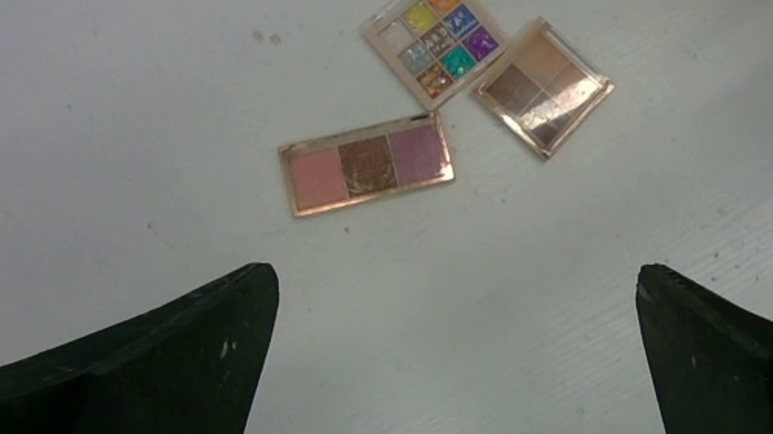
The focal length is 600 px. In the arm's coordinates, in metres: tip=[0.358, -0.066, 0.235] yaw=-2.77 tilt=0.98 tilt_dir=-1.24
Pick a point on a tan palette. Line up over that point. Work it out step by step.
Tan palette: at (541, 88)
Spot straight below the gripper: (453, 272)
Gap right in the picture ≈ 0.058 m
Gap up in the picture ≈ 0.118 m
Picture right, in the arm's axes = (cos(yaw), sin(yaw)) = (cos(-2.77), sin(-2.77)) = (-0.932, -0.363)
Picture up, in the arm's axes = (-sin(yaw), cos(yaw)) = (0.363, -0.932)
Move = gap right * picture right + gap up * picture up = 0.058 * (-0.932, -0.363) + 0.118 * (0.363, -0.932) = (-0.011, -0.131) m
Goal = tip + move = (0.358, -0.066) + (-0.011, -0.131) = (0.347, -0.197) m
Distance to move = sqrt((-0.011)^2 + (-0.131)^2) = 0.131 m
Lined up before moving (within 0.02 m)? 0.131 >= 0.02, so no
